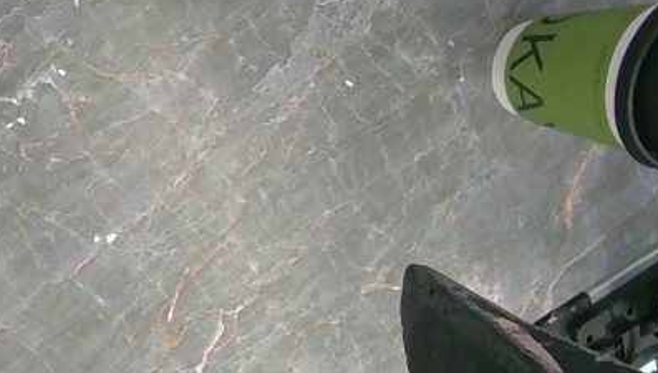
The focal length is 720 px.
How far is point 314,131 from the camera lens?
0.422 meters

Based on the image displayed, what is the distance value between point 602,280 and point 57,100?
42.0 cm

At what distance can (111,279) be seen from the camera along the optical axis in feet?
1.245

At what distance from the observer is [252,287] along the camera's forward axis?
42.5 centimetres

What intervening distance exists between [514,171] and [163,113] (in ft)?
0.812

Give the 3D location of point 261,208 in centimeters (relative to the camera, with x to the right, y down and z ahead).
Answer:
(-4.1, 1.3, 41.5)

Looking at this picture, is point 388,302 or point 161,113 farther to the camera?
point 388,302

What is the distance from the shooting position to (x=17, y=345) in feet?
1.183

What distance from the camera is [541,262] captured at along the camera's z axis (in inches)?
21.09

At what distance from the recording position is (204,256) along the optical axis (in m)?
0.404

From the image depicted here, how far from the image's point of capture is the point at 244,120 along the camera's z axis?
15.68 inches

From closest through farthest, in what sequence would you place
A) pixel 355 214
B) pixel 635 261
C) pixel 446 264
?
pixel 355 214
pixel 446 264
pixel 635 261

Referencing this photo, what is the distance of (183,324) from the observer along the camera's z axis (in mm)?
407

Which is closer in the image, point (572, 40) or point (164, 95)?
point (164, 95)

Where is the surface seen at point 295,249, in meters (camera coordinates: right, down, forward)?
(-0.021, 0.038, 0.433)

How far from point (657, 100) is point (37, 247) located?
0.315 meters

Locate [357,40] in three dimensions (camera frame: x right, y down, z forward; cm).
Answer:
(1.4, -8.4, 42.2)

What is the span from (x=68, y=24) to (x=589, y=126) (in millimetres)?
278

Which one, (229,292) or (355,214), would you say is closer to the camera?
(229,292)

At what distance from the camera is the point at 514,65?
45.6cm

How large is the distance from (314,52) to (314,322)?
0.166 metres

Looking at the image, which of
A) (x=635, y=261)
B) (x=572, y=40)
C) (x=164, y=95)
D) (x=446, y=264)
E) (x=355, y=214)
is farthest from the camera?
(x=635, y=261)

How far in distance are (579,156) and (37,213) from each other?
367 millimetres
